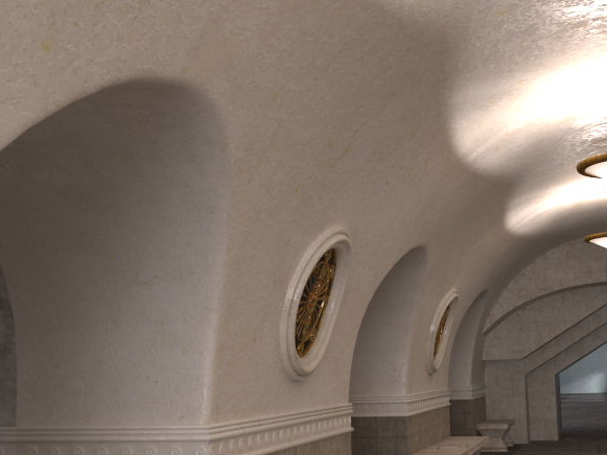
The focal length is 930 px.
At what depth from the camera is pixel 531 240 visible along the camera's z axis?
1514 cm

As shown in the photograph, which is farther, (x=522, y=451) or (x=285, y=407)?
(x=522, y=451)

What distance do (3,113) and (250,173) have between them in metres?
2.14

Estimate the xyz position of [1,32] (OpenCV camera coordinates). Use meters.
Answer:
(-1.01, -0.65, 3.19)

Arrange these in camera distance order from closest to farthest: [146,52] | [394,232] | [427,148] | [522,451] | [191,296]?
1. [146,52]
2. [191,296]
3. [427,148]
4. [394,232]
5. [522,451]

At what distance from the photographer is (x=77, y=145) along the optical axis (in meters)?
5.12

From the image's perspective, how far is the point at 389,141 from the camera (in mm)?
6960

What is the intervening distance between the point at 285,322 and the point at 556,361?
14.0 meters

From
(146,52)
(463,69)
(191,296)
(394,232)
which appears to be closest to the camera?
(146,52)

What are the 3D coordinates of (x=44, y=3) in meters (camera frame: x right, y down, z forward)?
(-0.89, -0.78, 3.28)

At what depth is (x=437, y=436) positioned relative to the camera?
13.1 meters

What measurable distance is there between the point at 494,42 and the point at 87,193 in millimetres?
2985

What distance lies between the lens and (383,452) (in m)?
11.2

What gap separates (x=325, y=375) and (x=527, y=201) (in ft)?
17.3

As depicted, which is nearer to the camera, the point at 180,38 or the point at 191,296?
the point at 180,38

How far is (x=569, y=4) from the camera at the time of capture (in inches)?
243

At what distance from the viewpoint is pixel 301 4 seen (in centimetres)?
461

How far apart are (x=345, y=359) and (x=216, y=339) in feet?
9.90

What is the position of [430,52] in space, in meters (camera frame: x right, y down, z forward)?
(0.85, -1.16, 6.09)

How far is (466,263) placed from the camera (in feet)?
41.6

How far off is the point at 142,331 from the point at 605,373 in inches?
1999

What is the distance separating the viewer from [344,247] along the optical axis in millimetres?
7370

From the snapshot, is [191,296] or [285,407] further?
[285,407]
